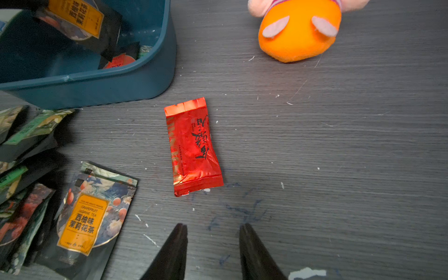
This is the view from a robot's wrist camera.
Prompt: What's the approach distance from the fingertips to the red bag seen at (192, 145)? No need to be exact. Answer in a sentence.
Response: The red bag is 0.09 meters ahead.

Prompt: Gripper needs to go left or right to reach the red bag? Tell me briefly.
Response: Going by the photo, left.

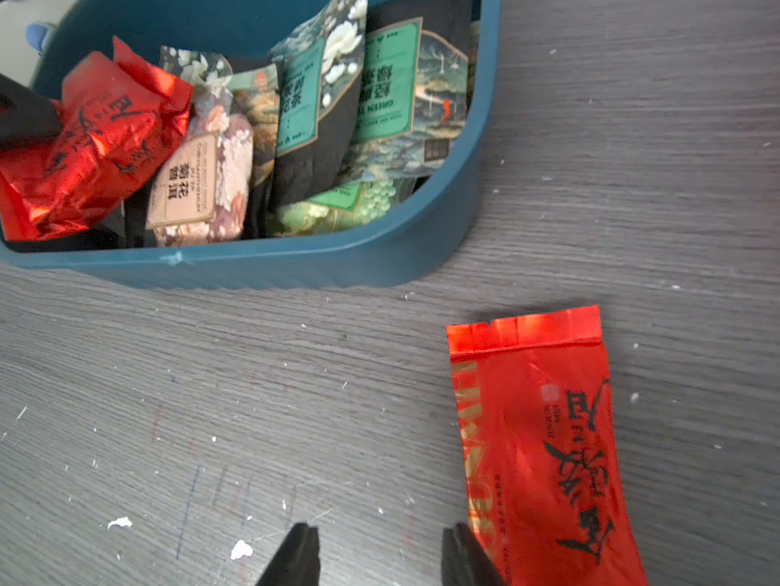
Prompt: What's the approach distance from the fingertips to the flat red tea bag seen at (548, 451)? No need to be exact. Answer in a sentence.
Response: The flat red tea bag seen at (548, 451) is 0.04 meters ahead.

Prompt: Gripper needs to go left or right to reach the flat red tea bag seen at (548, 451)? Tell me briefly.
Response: Going by the photo, right.

